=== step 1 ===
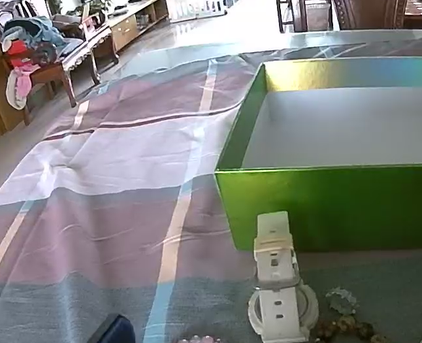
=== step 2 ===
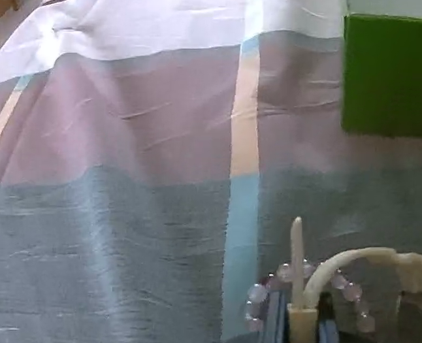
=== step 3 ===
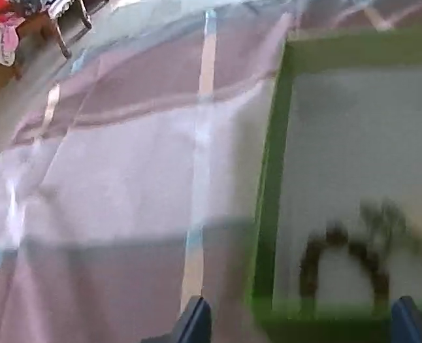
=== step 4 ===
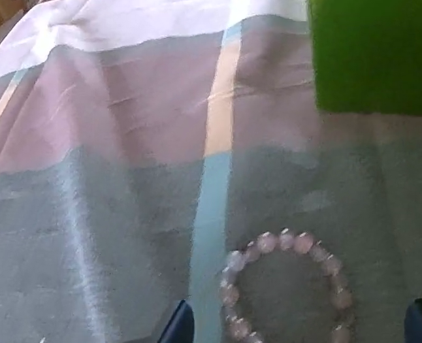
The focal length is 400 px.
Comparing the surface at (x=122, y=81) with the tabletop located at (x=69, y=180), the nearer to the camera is the tabletop located at (x=69, y=180).
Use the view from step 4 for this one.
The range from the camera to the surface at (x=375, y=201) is 0.166 meters.
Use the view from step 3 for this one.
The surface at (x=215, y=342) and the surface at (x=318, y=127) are 0.176 meters apart.
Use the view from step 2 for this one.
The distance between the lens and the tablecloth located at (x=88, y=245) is 0.198 meters.
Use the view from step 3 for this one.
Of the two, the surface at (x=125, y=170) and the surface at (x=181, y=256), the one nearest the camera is the surface at (x=181, y=256).
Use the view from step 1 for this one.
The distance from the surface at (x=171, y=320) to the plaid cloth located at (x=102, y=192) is 0.193 meters.
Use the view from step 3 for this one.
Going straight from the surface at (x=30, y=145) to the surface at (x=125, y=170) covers 0.163 meters.
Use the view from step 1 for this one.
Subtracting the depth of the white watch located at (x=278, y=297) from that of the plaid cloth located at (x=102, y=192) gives 0.218 meters.
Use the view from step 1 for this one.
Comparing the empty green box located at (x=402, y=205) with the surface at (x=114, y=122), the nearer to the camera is the empty green box located at (x=402, y=205).
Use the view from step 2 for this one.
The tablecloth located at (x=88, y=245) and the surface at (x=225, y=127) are 0.098 meters apart.
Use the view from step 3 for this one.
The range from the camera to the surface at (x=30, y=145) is 0.430 meters.
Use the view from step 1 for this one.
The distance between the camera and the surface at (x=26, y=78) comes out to 2.788 meters.
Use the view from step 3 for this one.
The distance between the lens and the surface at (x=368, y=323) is 0.131 meters.
